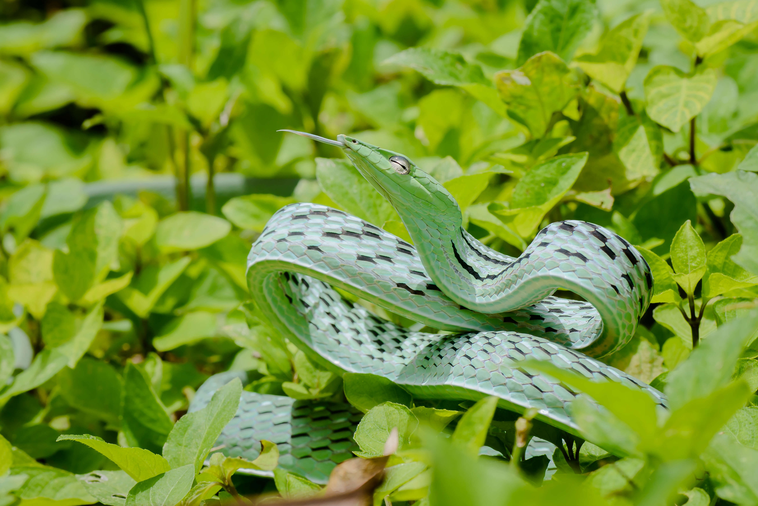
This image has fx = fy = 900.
- line length the broad green leaf at [612, 401] to the green leaf at [124, 456]: 16.0 cm
- lens-to-broad green leaf at [612, 401] distance: 23.8 cm
